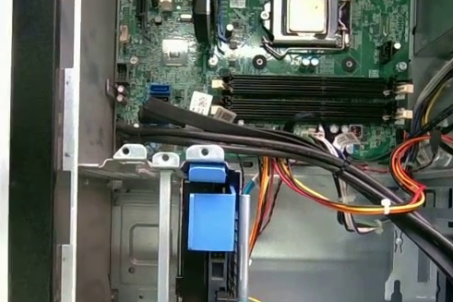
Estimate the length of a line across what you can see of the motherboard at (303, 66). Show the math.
True span: about 24.3 cm
Opposite edges: (116, 65), (409, 68)
Span in pixels = sqrt((409 - 116)^2 + (68 - 65)^2) = 293 px
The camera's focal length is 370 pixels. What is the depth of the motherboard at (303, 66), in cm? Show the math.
Depth = focal length * true span / span in pixels = 370 * 24.3 / 293 = 30.7 cm
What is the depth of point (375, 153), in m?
0.305
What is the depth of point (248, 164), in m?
0.316
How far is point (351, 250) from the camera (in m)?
0.323
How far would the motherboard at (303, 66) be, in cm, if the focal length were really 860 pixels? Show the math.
Depth = focal length * true span / span in pixels = 860 * 24.3 / 293 = 71.3 cm
